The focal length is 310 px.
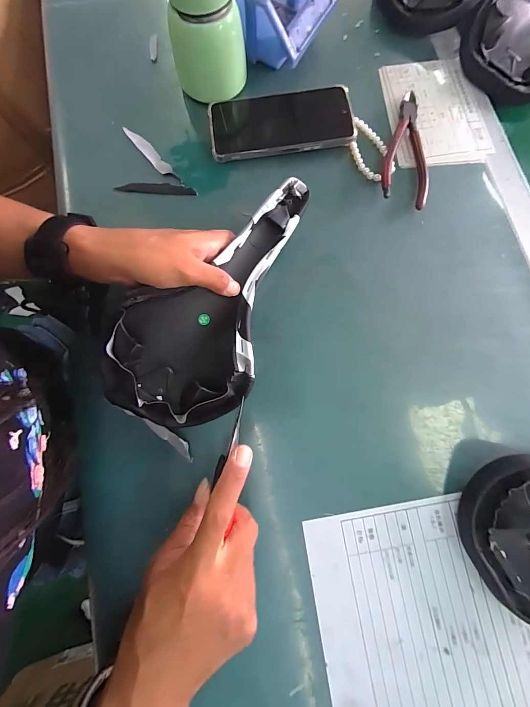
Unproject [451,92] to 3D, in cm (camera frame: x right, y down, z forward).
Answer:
(24.0, -33.8, 35.0)

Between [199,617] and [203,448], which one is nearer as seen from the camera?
[199,617]

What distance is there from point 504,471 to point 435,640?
15.5 cm

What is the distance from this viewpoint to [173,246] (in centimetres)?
23.8

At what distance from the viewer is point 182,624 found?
214 millimetres

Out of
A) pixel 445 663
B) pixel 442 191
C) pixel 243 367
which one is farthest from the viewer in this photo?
pixel 442 191

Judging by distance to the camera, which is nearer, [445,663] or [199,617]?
[199,617]

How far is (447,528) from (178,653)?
0.242m

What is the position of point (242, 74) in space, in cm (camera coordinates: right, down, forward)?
(-2.9, -37.1, 35.6)

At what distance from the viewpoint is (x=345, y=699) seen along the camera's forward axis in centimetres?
30.7

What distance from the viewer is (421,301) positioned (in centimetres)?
32.8

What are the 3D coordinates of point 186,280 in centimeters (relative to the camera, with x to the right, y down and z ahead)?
(-6.5, -6.4, 25.0)

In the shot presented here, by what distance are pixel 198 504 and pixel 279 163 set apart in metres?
0.353

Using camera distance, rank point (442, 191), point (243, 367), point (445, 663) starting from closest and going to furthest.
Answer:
point (243, 367), point (445, 663), point (442, 191)

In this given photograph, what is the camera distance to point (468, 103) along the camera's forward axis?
1.147 feet

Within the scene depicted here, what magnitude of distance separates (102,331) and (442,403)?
336 millimetres

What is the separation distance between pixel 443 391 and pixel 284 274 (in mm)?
204

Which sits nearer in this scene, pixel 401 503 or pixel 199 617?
pixel 199 617

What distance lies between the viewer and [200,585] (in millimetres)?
216

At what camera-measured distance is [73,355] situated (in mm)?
358

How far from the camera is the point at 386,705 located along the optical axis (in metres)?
0.311

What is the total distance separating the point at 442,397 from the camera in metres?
0.329

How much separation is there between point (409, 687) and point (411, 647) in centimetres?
2.9
